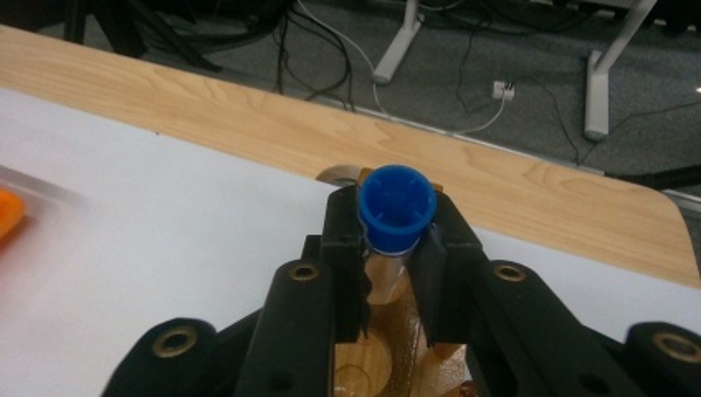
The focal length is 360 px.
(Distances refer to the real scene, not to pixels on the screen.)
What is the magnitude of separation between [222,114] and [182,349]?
0.303 meters

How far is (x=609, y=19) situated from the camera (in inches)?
63.94

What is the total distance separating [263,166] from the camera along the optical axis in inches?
10.39

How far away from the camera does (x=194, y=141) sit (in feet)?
1.002

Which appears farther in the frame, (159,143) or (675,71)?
(675,71)

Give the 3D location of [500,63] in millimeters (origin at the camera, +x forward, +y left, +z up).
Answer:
(1421, -598, 533)

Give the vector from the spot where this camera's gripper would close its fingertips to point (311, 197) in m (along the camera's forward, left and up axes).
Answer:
(0.136, 0.035, 0.007)

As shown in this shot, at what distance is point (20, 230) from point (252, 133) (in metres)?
0.170

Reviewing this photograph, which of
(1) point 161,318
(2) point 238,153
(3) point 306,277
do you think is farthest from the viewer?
(2) point 238,153

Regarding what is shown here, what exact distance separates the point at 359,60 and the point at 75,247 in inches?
53.19

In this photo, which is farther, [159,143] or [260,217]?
[159,143]

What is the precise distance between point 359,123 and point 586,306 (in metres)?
0.216

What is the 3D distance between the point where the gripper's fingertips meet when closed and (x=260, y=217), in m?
0.143

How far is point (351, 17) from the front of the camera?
5.309 feet

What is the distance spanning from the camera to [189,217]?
0.237 m

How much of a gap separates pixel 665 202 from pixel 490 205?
0.138 metres

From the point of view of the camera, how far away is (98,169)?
0.849 ft

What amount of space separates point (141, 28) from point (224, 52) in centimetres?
29.5

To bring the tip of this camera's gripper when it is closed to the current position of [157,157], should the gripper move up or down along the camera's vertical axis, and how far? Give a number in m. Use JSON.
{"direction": "up", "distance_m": 0.036}

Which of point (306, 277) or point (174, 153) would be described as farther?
point (174, 153)

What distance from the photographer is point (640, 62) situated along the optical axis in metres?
1.440

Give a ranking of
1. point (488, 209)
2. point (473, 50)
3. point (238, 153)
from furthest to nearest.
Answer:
1. point (473, 50)
2. point (238, 153)
3. point (488, 209)

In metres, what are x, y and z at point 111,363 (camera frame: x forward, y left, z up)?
(0.184, 0.123, -0.085)

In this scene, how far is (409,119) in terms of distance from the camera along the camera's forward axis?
1.231 metres

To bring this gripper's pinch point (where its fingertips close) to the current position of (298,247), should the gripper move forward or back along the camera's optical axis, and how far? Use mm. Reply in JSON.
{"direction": "forward", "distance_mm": 113}

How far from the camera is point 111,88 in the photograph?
344 mm

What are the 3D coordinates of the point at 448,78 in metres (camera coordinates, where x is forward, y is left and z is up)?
(1.362, -0.377, 0.453)
